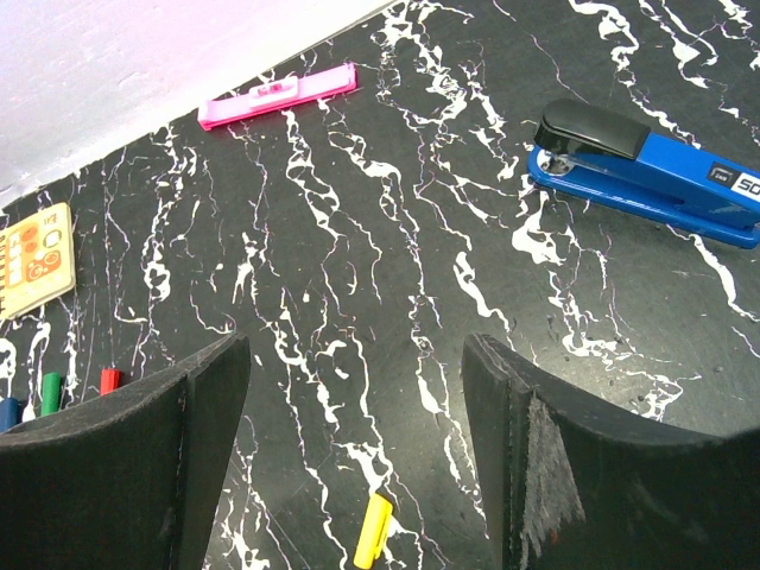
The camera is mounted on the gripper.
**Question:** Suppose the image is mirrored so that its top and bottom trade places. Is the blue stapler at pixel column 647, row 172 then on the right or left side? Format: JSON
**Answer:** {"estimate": "right"}

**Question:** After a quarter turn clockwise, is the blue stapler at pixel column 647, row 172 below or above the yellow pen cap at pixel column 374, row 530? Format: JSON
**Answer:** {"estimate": "below"}

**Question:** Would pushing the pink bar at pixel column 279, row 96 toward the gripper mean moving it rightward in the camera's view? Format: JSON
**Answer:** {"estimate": "yes"}

